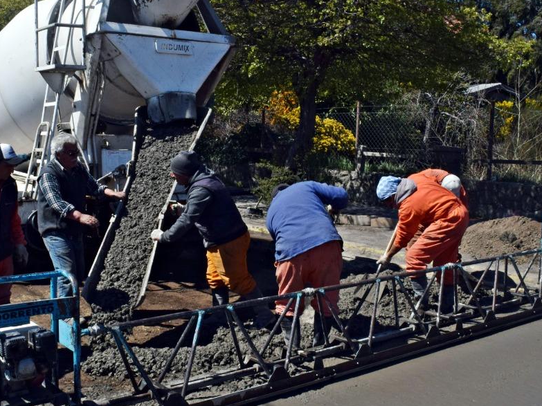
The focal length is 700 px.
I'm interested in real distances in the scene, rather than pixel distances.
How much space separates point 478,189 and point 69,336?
10.1 metres

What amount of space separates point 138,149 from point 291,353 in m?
3.15

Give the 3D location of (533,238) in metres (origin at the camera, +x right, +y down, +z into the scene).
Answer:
(3.52, 0.48, 9.58)

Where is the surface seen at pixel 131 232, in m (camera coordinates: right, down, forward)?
(-1.29, 0.27, 6.38)

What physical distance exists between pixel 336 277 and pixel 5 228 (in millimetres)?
2579

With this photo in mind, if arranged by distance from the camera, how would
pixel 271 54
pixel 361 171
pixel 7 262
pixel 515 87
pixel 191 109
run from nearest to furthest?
pixel 7 262
pixel 191 109
pixel 271 54
pixel 361 171
pixel 515 87

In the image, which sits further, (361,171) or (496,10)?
(496,10)

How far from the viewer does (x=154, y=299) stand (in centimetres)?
690

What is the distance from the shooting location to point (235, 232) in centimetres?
580

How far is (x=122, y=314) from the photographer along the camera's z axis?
18.3ft

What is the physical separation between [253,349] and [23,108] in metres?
5.05

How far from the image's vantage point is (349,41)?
38.2 feet

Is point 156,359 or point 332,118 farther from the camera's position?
point 332,118

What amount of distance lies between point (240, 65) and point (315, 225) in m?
7.73

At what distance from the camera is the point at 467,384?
4.91 meters

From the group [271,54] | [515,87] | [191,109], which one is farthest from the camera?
[515,87]

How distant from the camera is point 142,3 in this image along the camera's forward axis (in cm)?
708

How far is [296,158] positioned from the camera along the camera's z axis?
45.9 feet

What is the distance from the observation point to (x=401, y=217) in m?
5.97

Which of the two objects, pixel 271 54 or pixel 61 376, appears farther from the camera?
pixel 271 54

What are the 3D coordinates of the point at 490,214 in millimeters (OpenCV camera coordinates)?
(3870, 213, 12557)

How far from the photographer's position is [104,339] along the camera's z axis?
5252 millimetres

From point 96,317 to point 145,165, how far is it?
1.96m
